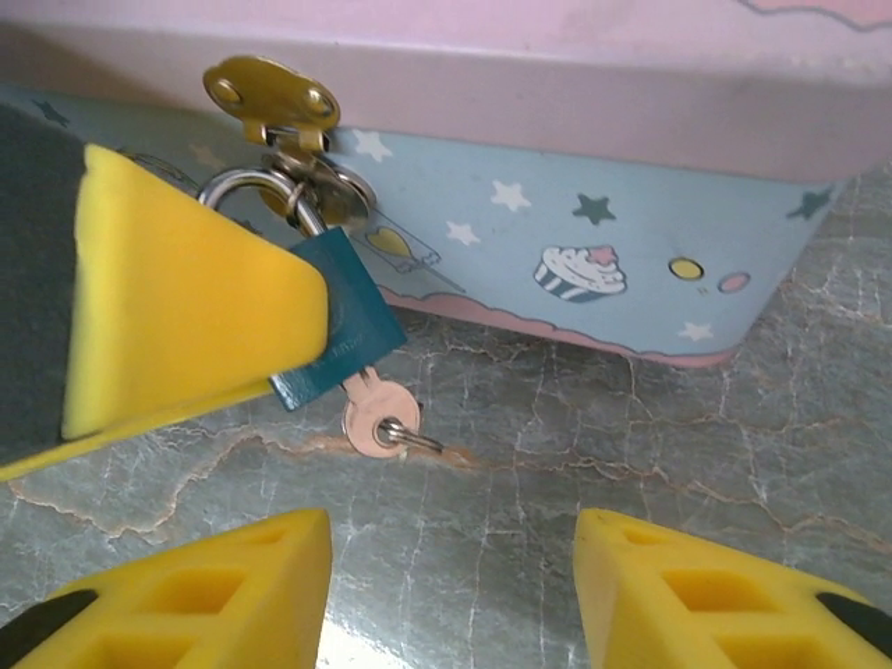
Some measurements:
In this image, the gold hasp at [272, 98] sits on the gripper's left.
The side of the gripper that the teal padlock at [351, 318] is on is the left.
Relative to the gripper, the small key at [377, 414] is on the left.
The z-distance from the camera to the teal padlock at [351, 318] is 94 millimetres.
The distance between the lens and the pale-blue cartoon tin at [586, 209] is 85 millimetres.
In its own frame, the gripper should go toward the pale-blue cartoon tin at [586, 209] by 21 millimetres to the right and 52 millimetres up.
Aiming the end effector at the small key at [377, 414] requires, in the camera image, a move up.
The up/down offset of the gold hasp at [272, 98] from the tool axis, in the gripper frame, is 68 millimetres up.
